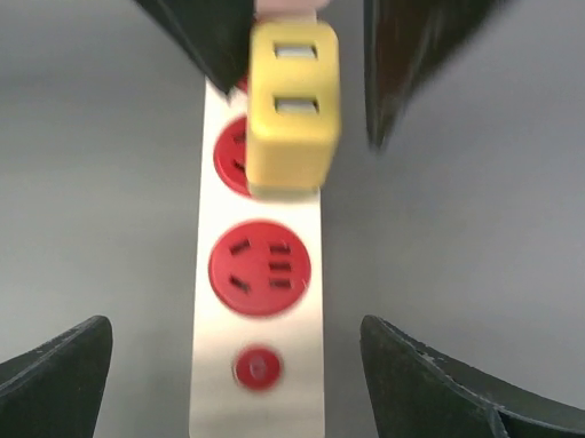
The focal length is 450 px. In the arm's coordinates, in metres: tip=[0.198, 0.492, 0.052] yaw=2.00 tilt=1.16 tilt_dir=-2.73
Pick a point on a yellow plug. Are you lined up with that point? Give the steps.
Yellow plug: pixel (293, 104)
Going straight down, the gripper lands at: (235, 330)
Offset right in the picture ≈ 0.015 m
Offset up in the picture ≈ 0.058 m
Picture right, in the arm's axes = (cos(yaw), sin(yaw)) = (cos(2.00), sin(2.00)) = (-0.416, 0.909)
Picture up, in the arm's axes = (-sin(yaw), cos(yaw)) = (-0.909, -0.416)
Move = offset right × picture right + offset up × picture up = 0.015 × (-0.416, 0.909) + 0.058 × (-0.909, -0.416) = (-0.059, -0.010) m
Target = tip + move = (0.198, 0.492) + (-0.059, -0.010) = (0.139, 0.482) m
Length of the move = √((-0.059)² + (-0.010)²) = 0.060 m
Lined up (within 0.02 m)? 0.060 ≥ 0.02, so no
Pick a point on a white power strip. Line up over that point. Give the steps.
White power strip: pixel (259, 414)
Going straight down, the gripper lands at: (235, 330)
Offset right in the picture ≈ 0.009 m
Offset up in the picture ≈ -0.027 m
Picture right, in the arm's axes = (cos(yaw), sin(yaw)) = (cos(2.00), sin(2.00)) = (-0.416, 0.909)
Picture up, in the arm's axes = (-sin(yaw), cos(yaw)) = (-0.909, -0.416)
Move = offset right × picture right + offset up × picture up = 0.009 × (-0.416, 0.909) + (-0.027) × (-0.909, -0.416) = (0.021, 0.019) m
Target = tip + move = (0.198, 0.492) + (0.021, 0.019) = (0.219, 0.511) m
Length of the move = √(0.021² + 0.019²) = 0.028 m
Lined up already (within 0.02 m)? 0.028 ≥ 0.02, so no
